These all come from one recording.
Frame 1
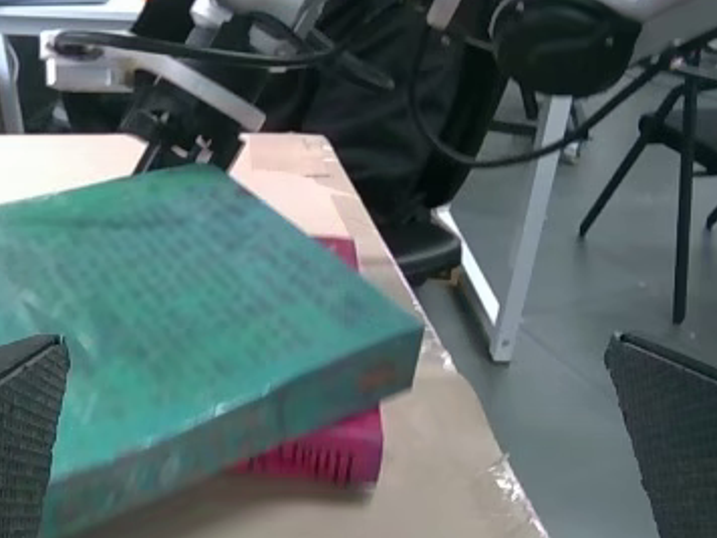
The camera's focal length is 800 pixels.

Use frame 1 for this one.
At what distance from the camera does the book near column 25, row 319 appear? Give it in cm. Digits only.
25.4
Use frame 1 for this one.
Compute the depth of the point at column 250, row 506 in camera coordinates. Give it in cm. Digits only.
26.7
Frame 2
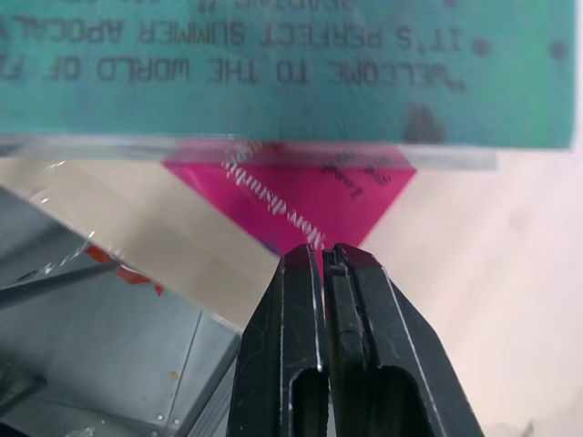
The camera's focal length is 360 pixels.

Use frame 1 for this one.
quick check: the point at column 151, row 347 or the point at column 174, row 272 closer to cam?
point at column 151, row 347
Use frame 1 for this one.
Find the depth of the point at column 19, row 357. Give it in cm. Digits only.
8.3
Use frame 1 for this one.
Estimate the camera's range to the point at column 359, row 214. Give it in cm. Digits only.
54.2
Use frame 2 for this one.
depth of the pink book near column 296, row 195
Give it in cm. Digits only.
11.5
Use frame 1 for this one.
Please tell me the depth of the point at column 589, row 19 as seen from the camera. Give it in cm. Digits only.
33.7
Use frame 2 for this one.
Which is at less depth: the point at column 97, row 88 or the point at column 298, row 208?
point at column 97, row 88
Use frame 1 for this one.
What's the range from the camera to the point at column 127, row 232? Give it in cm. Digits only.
32.5
